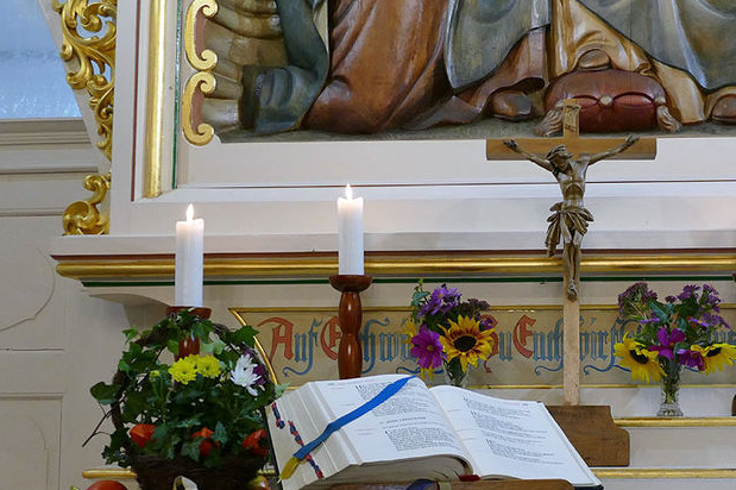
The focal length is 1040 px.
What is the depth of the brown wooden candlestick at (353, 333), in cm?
231.2
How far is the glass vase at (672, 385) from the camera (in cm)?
226.0
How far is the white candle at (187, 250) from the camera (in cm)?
218.9
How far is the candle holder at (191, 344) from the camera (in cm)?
187.4
